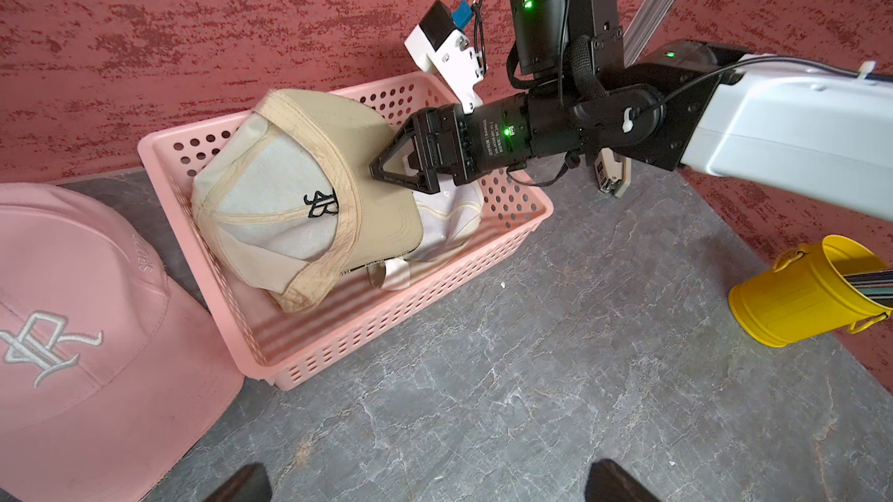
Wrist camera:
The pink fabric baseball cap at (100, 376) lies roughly 28 centimetres from the fingertips.
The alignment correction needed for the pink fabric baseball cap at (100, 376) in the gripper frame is 24 centimetres left and 7 centimetres down.
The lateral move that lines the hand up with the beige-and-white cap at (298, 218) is 14 centimetres left.
